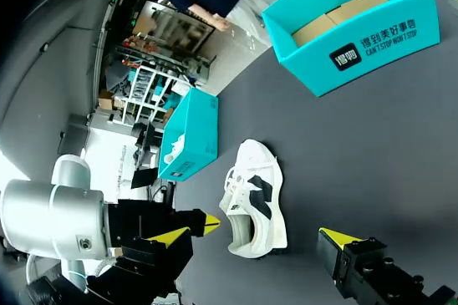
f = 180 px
Depth estimate for the shoe seen at <252, 186>, please. I need it in centimeters. Answer: 37.2 centimeters
How broad is the shoe seen at <252, 186> (centimeters)? Answer: 12.7 centimeters
how far away is the shoe seen at <252, 186> from the shoebox seen at <195, 119>
I need it in centimeters. Answer: 39.7 centimeters
i need the depth for the shoebox seen at <195, 119>
I need it in centimeters. Answer: 61.7 centimeters
